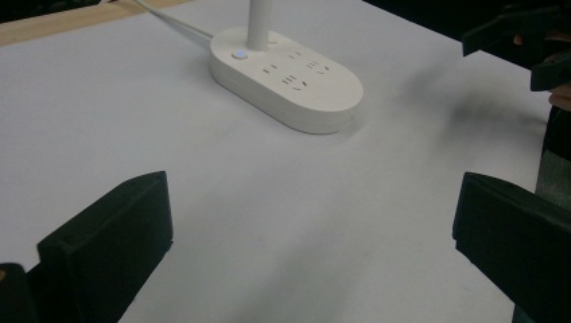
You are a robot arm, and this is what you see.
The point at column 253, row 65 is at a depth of 12 inches.
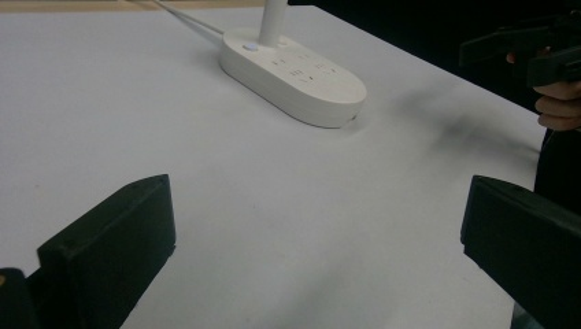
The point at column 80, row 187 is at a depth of 7 inches.
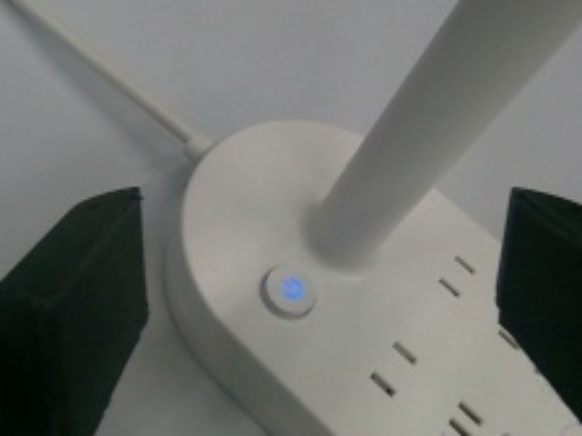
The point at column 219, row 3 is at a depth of 11 inches.
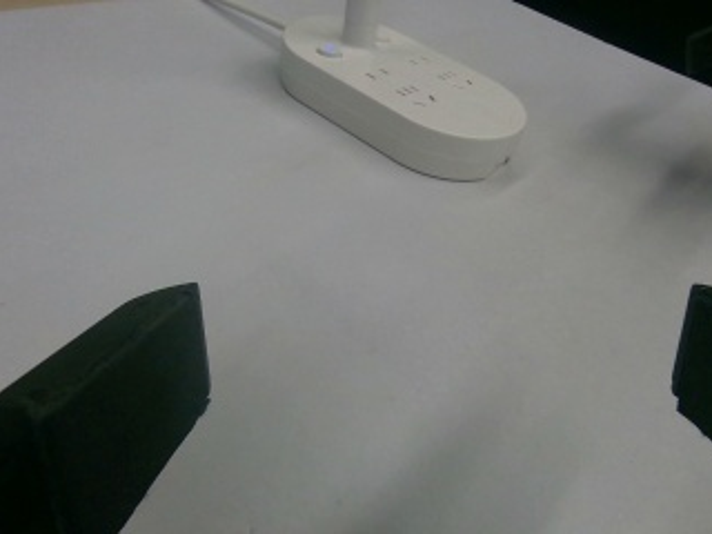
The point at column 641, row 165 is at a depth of 13 inches.
